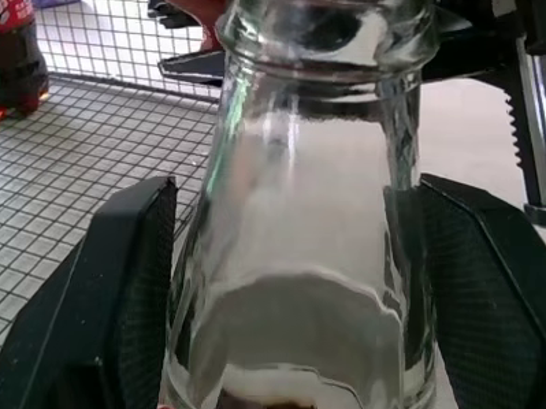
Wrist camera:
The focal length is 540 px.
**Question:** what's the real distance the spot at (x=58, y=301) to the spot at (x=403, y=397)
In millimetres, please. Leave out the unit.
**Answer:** 54

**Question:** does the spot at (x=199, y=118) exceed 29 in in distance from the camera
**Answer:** no

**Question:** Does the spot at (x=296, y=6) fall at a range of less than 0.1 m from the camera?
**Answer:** yes

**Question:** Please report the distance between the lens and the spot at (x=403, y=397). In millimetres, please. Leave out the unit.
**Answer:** 87

